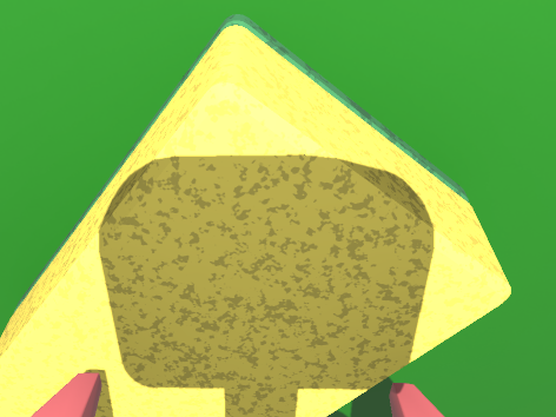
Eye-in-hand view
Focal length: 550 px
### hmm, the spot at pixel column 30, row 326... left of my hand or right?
left

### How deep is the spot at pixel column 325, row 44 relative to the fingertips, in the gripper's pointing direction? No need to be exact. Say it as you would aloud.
four centimetres

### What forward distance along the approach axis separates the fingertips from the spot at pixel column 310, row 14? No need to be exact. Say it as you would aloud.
four centimetres

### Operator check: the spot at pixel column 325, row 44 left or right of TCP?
right

